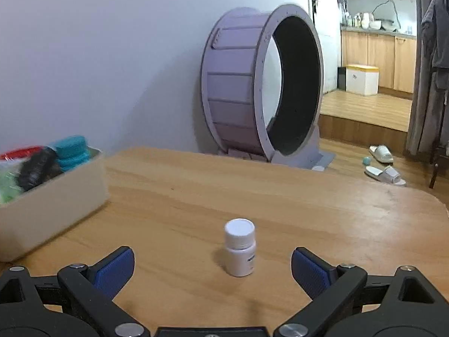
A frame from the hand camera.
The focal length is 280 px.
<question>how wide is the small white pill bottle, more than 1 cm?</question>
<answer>Yes</answer>
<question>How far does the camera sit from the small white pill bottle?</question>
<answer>Approximately 22.2 cm</answer>
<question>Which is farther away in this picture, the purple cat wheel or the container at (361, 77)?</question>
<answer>The container</answer>
